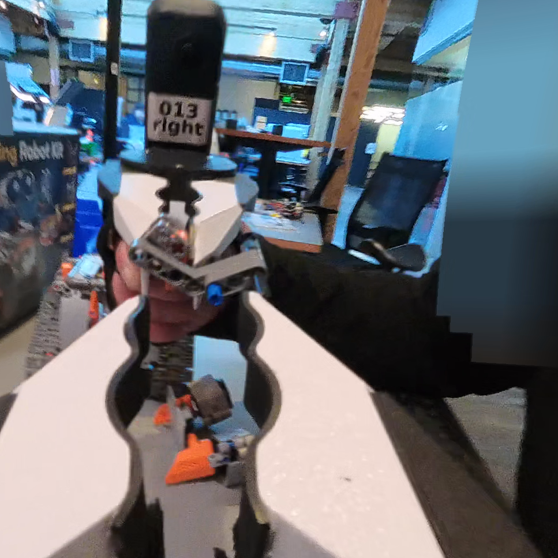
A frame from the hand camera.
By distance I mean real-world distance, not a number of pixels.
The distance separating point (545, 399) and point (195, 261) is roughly 0.298m.
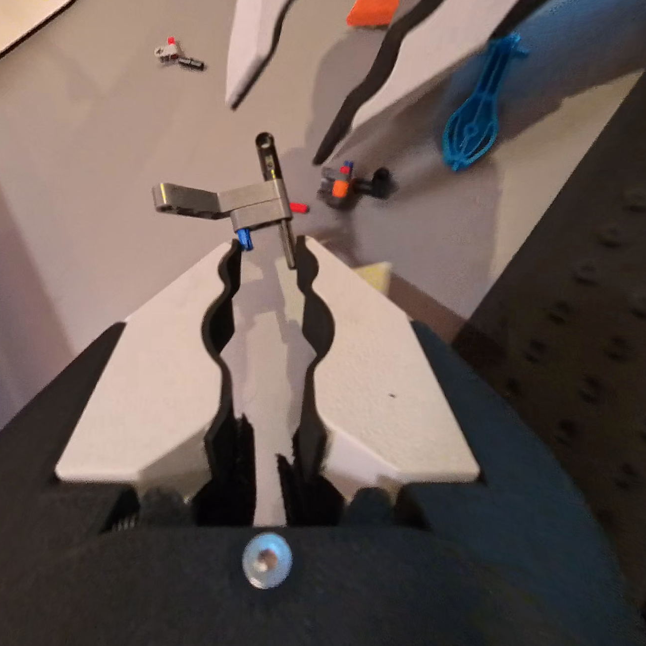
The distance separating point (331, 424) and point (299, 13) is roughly 0.277m.
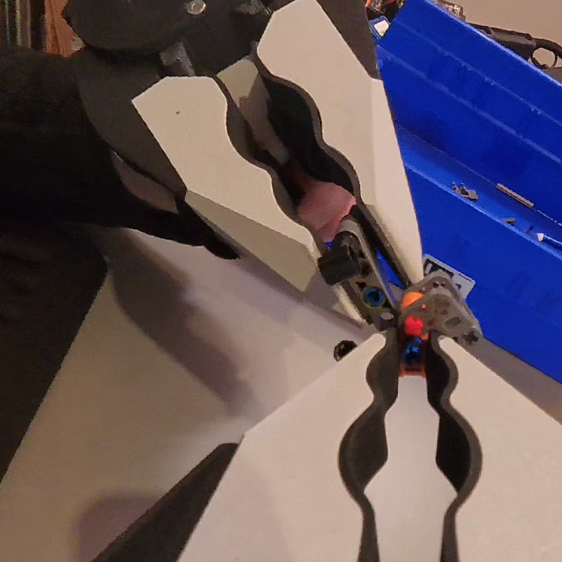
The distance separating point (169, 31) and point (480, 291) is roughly 0.252m.
